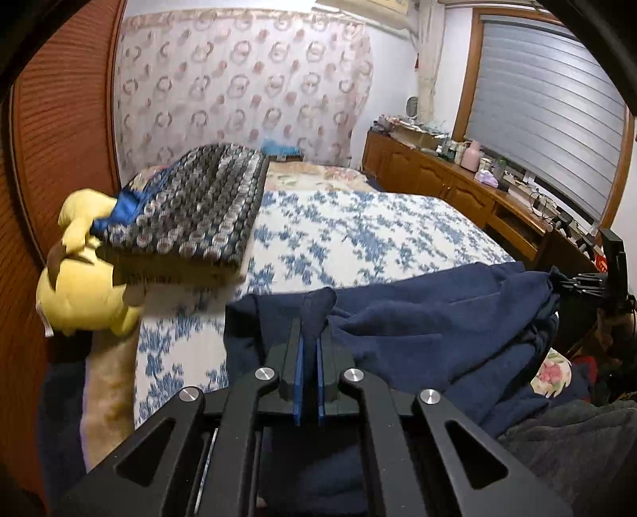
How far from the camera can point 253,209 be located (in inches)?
10.93

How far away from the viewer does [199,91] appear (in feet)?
4.603

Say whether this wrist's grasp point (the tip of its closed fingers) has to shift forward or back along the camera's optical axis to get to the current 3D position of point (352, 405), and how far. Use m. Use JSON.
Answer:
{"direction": "back", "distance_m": 0.065}

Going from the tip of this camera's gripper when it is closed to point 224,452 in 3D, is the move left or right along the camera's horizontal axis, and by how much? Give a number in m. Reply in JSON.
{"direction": "left", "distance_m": 0.020}

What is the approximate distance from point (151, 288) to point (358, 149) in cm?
236.9

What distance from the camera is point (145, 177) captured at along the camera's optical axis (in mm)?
1028

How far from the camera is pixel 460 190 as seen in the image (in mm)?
1303

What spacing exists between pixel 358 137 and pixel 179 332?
93.97 inches

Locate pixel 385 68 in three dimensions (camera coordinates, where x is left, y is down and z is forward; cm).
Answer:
(-68.5, -189.7, 168.4)

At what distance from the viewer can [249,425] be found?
0.171 feet

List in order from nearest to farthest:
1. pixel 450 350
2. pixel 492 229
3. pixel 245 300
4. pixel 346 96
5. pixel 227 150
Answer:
1. pixel 450 350
2. pixel 245 300
3. pixel 227 150
4. pixel 492 229
5. pixel 346 96

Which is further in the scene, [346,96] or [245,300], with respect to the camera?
[346,96]

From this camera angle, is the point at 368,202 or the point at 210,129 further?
the point at 210,129

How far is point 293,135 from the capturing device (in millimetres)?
1911

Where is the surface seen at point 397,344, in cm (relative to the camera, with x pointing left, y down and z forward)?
(-5.6, 5.1, 15.1)

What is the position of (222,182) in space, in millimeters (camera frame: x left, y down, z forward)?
(127, -119, 314)

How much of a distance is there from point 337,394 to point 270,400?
2.1 cm

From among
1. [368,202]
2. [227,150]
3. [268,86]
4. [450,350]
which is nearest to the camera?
[450,350]

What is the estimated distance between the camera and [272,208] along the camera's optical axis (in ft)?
1.336

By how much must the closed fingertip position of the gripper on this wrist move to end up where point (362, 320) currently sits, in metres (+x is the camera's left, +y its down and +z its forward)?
(-0.034, 0.001, 0.030)

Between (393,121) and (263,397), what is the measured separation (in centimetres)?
217.9

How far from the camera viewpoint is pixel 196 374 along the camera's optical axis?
0.573 feet

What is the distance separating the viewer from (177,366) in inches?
6.88

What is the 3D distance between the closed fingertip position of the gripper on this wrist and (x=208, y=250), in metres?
0.128

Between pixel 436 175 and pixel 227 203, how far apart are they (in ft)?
5.332

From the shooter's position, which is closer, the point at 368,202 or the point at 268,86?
the point at 368,202

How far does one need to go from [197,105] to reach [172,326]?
2005 millimetres
